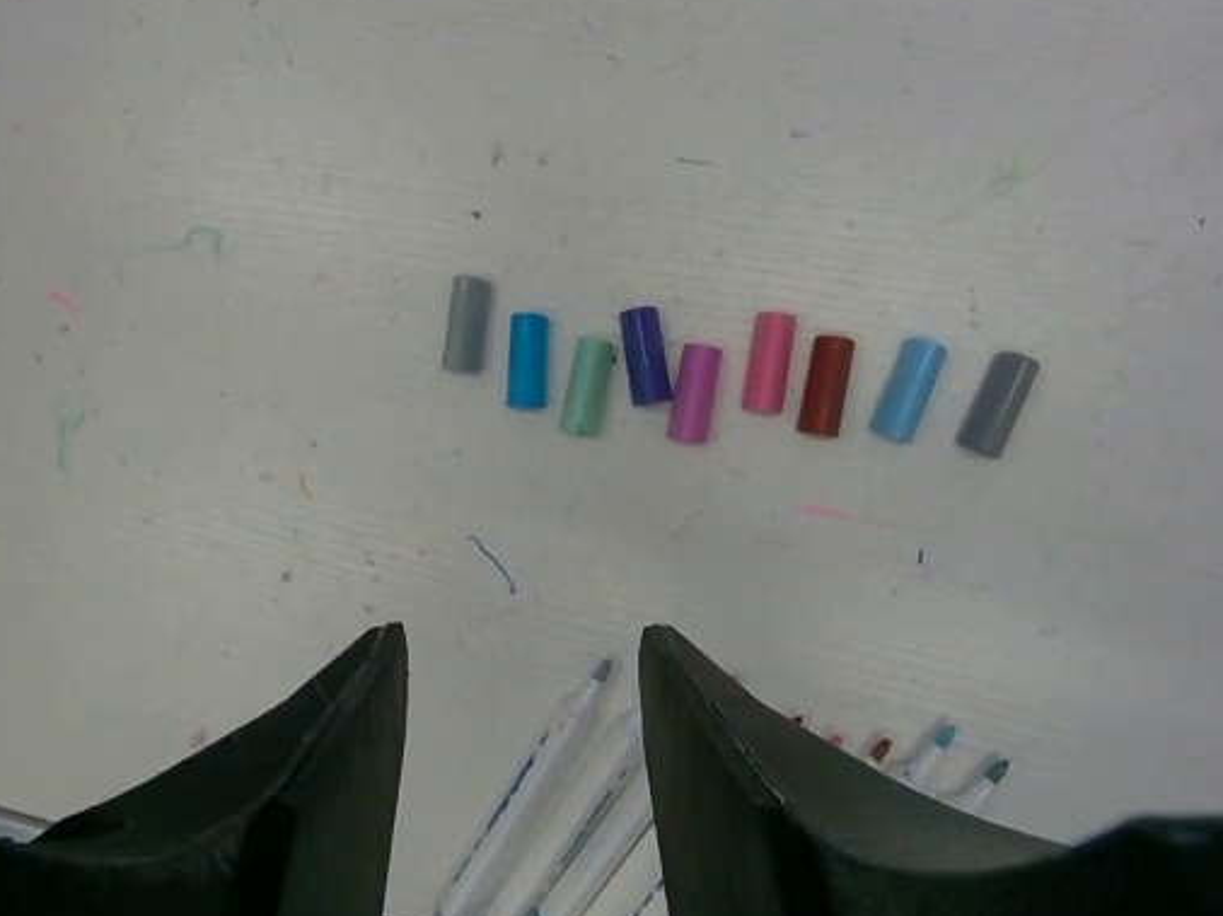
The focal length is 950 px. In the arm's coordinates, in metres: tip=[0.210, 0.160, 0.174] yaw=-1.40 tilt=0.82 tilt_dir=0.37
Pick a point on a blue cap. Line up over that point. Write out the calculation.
Blue cap: at (914, 370)
Going straight down, the gripper lands at: (632, 498)
Error right in the image ≈ 0.085 m
Error up in the image ≈ 0.040 m
Image right, in the arm's axes = (cos(yaw), sin(yaw)) = (cos(-1.40), sin(-1.40)) = (0.170, -0.985)
Image up, in the arm's axes = (-sin(yaw), cos(yaw)) = (0.985, 0.170)
Move = error right × image right + error up × image up = 0.085 × (0.170, -0.985) + 0.040 × (0.985, 0.170) = (0.054, -0.077) m
New position = tip + move = (0.210, 0.160) + (0.054, -0.077) = (0.264, 0.083) m
Length of the move = √(0.054² + (-0.077)²) = 0.094 m
Lined up already (within 0.02 m)? 0.094 ≥ 0.02, so no
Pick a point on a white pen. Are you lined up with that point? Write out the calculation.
White pen: at (487, 864)
Going straight down, the gripper lands at: (632, 498)
Error right in the image ≈ -0.049 m
Error up in the image ≈ -0.127 m
Image right, in the arm's axes = (cos(yaw), sin(yaw)) = (cos(-1.40), sin(-1.40)) = (0.170, -0.985)
Image up, in the arm's axes = (-sin(yaw), cos(yaw)) = (0.985, 0.170)
Move = error right × image right + error up × image up = -0.049 × (0.170, -0.985) + (-0.127) × (0.985, 0.170) = (-0.133, 0.027) m
New position = tip + move = (0.210, 0.160) + (-0.133, 0.027) = (0.077, 0.187) m
Length of the move = √((-0.133)² + 0.027²) = 0.136 m
Lined up (within 0.02 m)? 0.136 ≥ 0.02, so no
